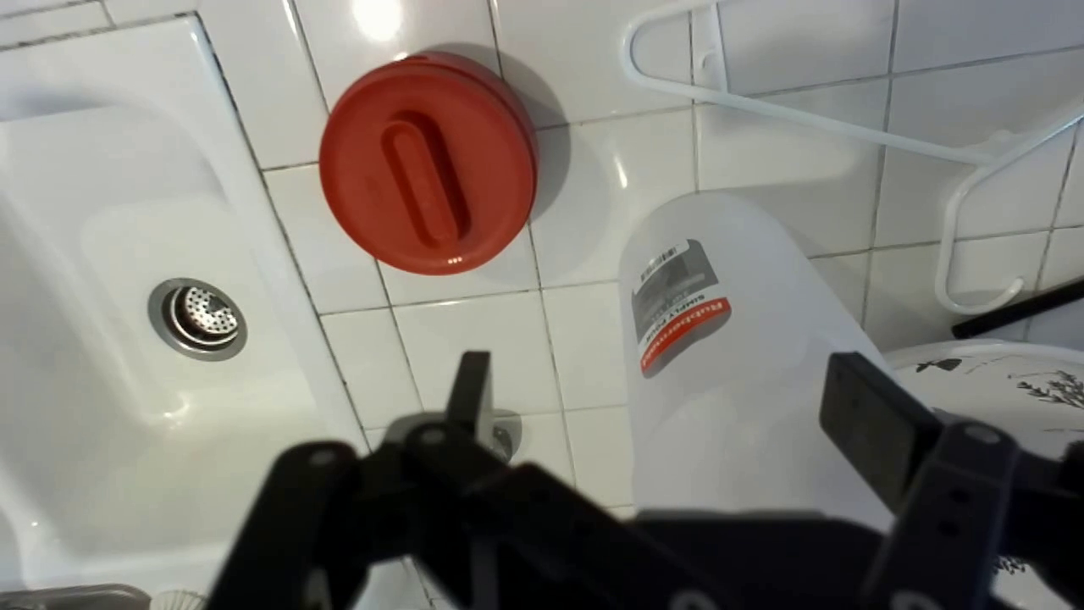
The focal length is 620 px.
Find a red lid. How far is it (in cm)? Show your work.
Position in the image: (423, 174)
Edges: (318, 163), (537, 163)
Apparent span = 537 - 318 = 219 px
Actual span ≈ 11.8 cm
Distance = focal length * actual span / apparent span = 620 * 11.8 / 219 = 33.4 cm
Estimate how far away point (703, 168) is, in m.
0.388
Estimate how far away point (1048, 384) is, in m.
0.416
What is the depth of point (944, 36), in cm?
34.5
